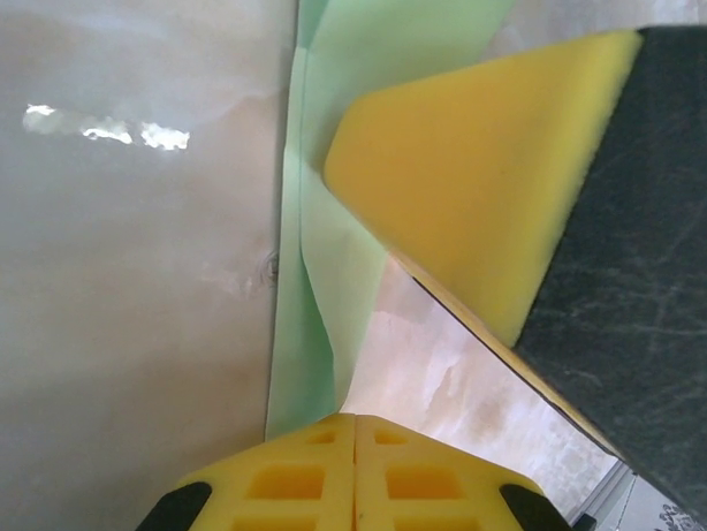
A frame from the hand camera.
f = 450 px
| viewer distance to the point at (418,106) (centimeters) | 6.2 |
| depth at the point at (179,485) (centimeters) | 6.3 |
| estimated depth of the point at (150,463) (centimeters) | 7.1 |
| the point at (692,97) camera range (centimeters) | 3.9 |
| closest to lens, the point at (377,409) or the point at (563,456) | point at (377,409) |
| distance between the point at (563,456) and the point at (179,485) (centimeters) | 25.9 |
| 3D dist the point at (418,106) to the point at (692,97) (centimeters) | 3.2 |
